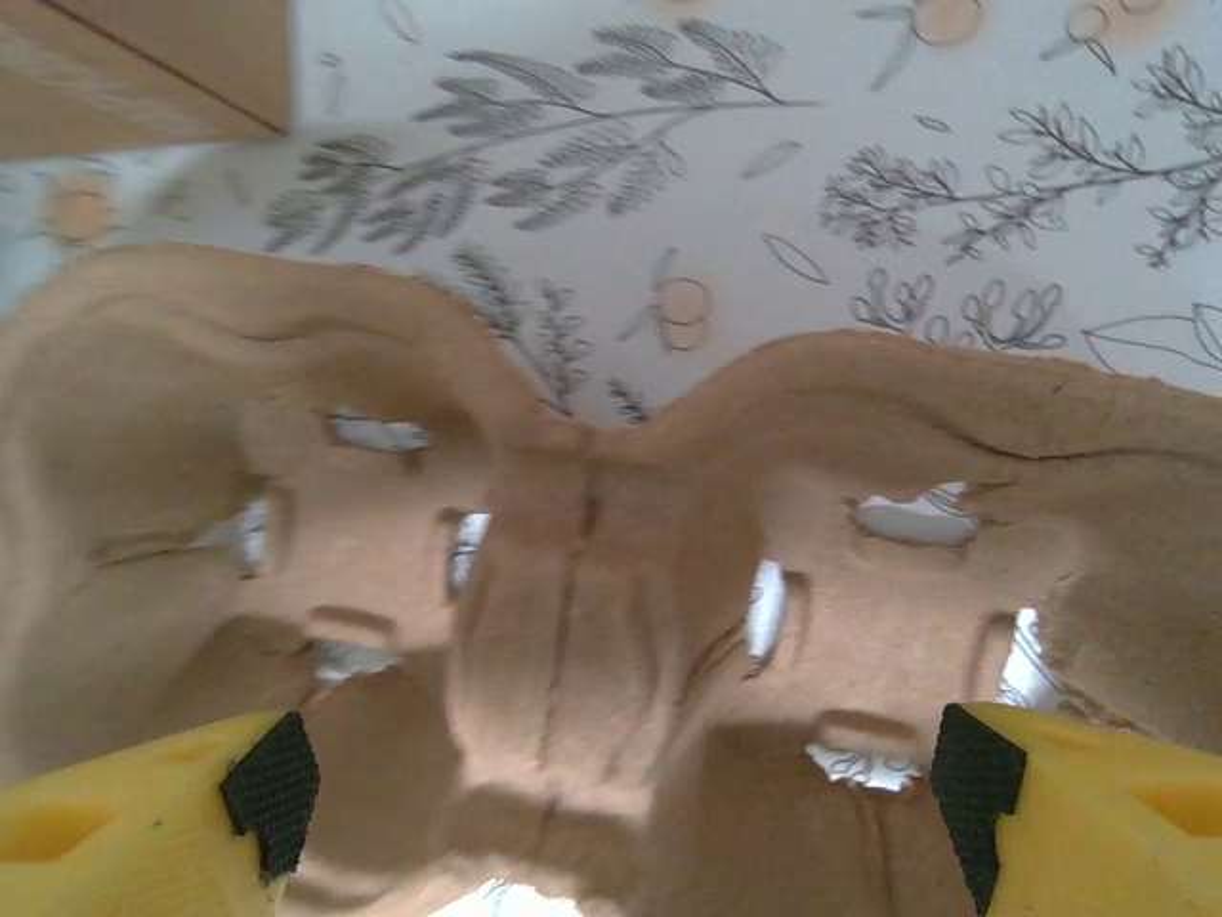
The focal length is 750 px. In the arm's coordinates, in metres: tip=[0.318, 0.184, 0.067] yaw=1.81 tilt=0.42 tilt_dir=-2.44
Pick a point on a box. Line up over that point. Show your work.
Box: at (100, 75)
Going straight down, the gripper lands at: (641, 705)
Offset right in the image ≈ -0.089 m
Offset up in the image ≈ 0.098 m
Image right, in the arm's axes = (cos(yaw), sin(yaw)) = (cos(1.81), sin(1.81)) = (-0.237, 0.972)
Image up, in the arm's axes = (-sin(yaw), cos(yaw)) = (-0.972, -0.237)
Move = offset right × image right + offset up × image up = -0.089 × (-0.237, 0.972) + 0.098 × (-0.972, -0.237) = (-0.074, -0.110) m
Goal = tip + move = (0.318, 0.184) + (-0.074, -0.110) = (0.244, 0.074) m
Length of the move = √((-0.074)² + (-0.110)²) = 0.133 m
Lined up to begin with (within 0.02 m)? 0.133 ≥ 0.02, so no
